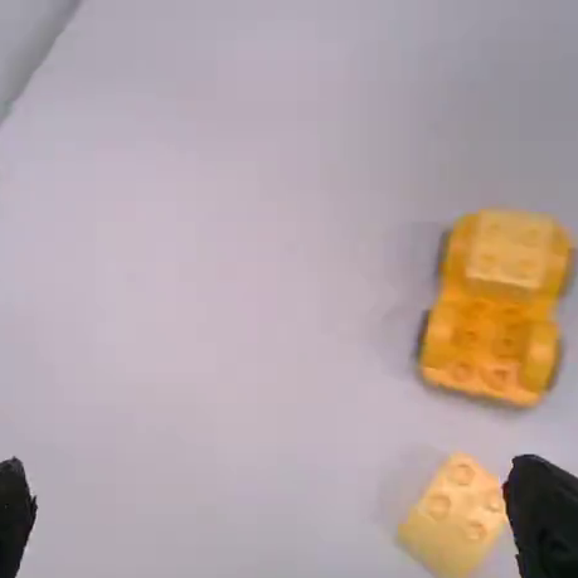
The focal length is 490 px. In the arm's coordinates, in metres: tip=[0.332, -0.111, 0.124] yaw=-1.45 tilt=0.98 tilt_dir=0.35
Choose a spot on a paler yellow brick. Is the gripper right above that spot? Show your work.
Paler yellow brick: at (509, 249)
Spot straight below the gripper: (379, 530)
Offset right in the picture: about 0.077 m
Offset up in the picture: about 0.116 m
Picture right, in the arm's axes = (cos(yaw), sin(yaw)) = (cos(-1.45), sin(-1.45)) = (0.121, -0.993)
Picture up, in the arm's axes = (-sin(yaw), cos(yaw)) = (0.993, 0.121)
Move = offset right * picture right + offset up * picture up = 0.077 * (0.121, -0.993) + 0.116 * (0.993, 0.121) = (0.125, -0.062) m
Goal = tip + move = (0.332, -0.111) + (0.125, -0.062) = (0.457, -0.173) m
Length of the move = sqrt(0.125^2 + (-0.062)^2) = 0.140 m
Lined up (within 0.02 m)? 0.140 >= 0.02, so no
